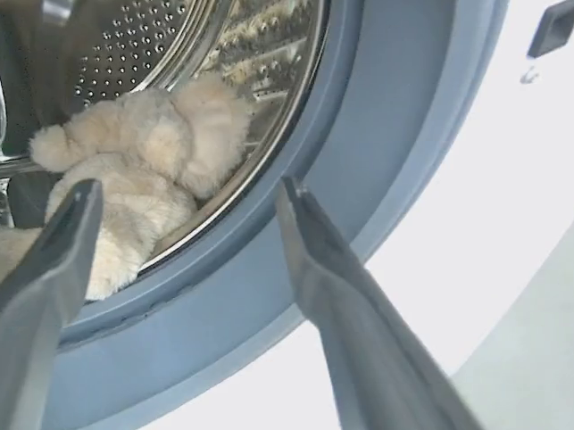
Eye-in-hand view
distance camera the point at (531, 85)
No need to be exact.
190 millimeters.
How far off is the point at (486, 63) from whoever took this picture? No need to be exact.
173 millimeters.
Of the point at (178, 384) and the point at (446, 129), which lies nearer to the camera?
The point at (446, 129).
What's the camera's distance to the point at (539, 207)? No need to be exact.
271 millimeters.
Can you tell how far the point at (288, 337) is from the camera? No need to be exact.
253 millimeters.
camera to the point at (515, 28) distance pls
No need to be exact.
162 millimeters.
